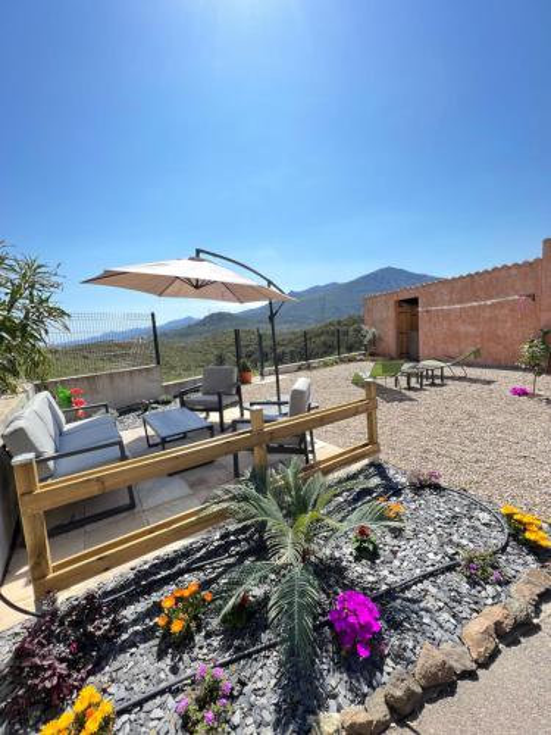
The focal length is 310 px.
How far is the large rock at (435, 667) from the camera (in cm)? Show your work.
Edges: (428, 643), (428, 690)
Real span ≈ 21.9 cm
Span in the image = 690 - 643 = 47 px
Depth = focal length × real span / span in the image = 310 × 21.9 / 47 = 144.4 cm
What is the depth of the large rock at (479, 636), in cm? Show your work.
Edges: (469, 620), (491, 659)
Real span ≈ 23.0 cm
Span in the image = √((491 - 469)² + (659 - 620)²) = 45 px
Depth = focal length × real span / span in the image = 310 × 23.0 / 45 = 158.4 cm
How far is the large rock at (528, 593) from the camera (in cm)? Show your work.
Edges: (510, 588), (544, 592)
Real span ≈ 21.1 cm
Span in the image = √((544 - 510)² + (592 - 588)²) = 34 px
Depth = focal length × real span / span in the image = 310 × 21.1 / 34 = 192.4 cm
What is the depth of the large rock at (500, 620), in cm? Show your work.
Edges: (489, 606), (508, 633)
Real span ≈ 18.6 cm
Span in the image = √((508 - 489)² + (633 - 606)²) = 33 px
Depth = focal length × real span / span in the image = 310 × 18.6 / 33 = 174.7 cm
